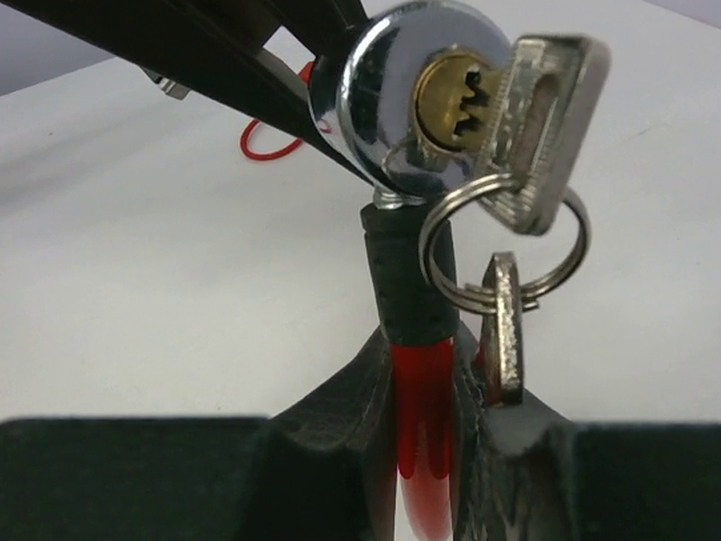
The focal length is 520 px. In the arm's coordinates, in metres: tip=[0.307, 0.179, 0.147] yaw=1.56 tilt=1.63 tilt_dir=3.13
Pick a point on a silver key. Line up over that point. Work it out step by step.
Silver key: pixel (552, 80)
Where the gripper would land: (455, 504)
Gap right in the picture ≈ 0.027 m
Gap up in the picture ≈ -0.025 m, after correcting for the viewing angle (in raw pixels, the point is above the landing spot)
Picture right, in the arm's axes = (cos(yaw), sin(yaw)) = (cos(1.56), sin(1.56)) = (0.011, 1.000)
Picture up, in the arm's axes = (-sin(yaw), cos(yaw)) = (-1.000, 0.011)
Move = gap right × picture right + gap up × picture up = 0.027 × (0.011, 1.000) + (-0.025) × (-1.000, 0.011) = (0.025, 0.027) m
Goal = tip + move = (0.307, 0.179) + (0.025, 0.027) = (0.332, 0.206) m
Length of the move = √(0.025² + 0.027²) = 0.037 m
Lined up to begin with (within 0.02 m)? 0.037 ≥ 0.02, so no
